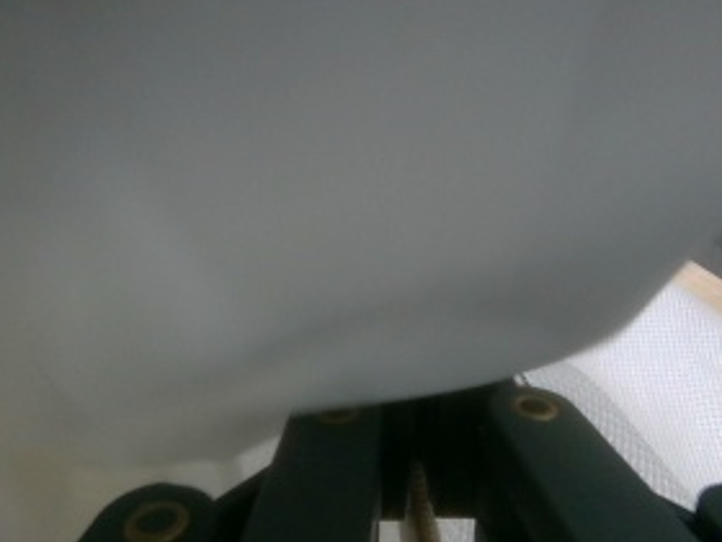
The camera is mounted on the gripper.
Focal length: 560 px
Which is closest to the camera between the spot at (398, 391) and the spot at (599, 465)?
The spot at (599, 465).
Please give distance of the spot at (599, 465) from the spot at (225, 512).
0.041 m.
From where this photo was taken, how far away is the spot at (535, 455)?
0.063 m.
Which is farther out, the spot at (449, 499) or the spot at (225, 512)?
The spot at (449, 499).
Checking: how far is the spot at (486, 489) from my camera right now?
0.077 m.
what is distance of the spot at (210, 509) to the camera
0.058 m.
